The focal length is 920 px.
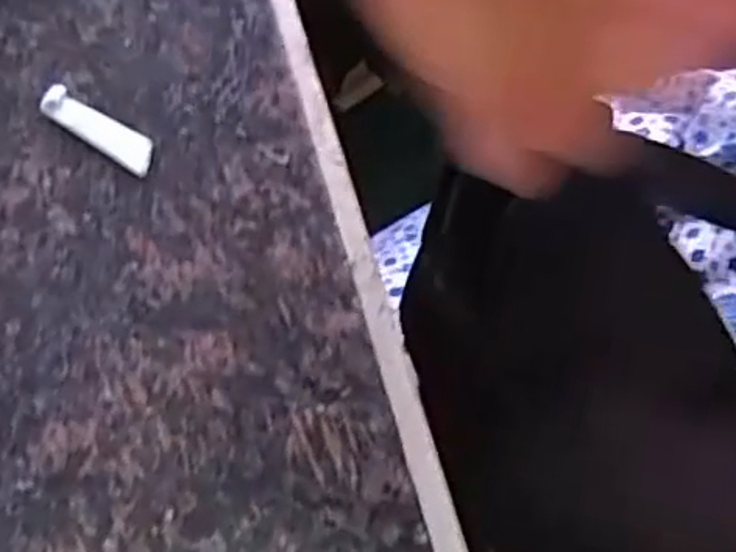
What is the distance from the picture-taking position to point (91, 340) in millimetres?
260

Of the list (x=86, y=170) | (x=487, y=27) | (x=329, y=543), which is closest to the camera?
(x=487, y=27)

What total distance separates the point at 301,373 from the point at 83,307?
0.065 meters

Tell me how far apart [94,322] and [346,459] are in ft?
0.267

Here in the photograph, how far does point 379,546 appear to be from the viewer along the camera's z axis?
248 mm

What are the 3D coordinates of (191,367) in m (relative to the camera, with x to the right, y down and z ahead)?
(-0.050, 0.026, 0.258)

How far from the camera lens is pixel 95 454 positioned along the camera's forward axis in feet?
0.824

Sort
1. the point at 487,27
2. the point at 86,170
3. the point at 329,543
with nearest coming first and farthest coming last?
the point at 487,27, the point at 329,543, the point at 86,170

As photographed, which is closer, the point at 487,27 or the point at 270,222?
the point at 487,27

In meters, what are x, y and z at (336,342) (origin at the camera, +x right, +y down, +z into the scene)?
(-0.009, 0.019, 0.262)

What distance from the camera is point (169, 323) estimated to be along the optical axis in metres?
0.261

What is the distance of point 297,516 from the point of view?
0.249 m

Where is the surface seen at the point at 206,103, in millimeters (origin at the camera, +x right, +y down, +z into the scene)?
(-49, -53, 280)

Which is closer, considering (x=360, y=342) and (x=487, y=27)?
(x=487, y=27)

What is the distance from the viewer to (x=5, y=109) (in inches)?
10.89

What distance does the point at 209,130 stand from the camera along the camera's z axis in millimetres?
278

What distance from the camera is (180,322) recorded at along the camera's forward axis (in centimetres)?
26.2

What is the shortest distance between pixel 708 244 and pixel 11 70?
0.267 metres

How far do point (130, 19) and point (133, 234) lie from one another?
0.071 m

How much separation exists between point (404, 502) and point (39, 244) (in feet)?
0.421

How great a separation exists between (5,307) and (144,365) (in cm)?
4.4

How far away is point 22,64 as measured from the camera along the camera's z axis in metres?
0.281
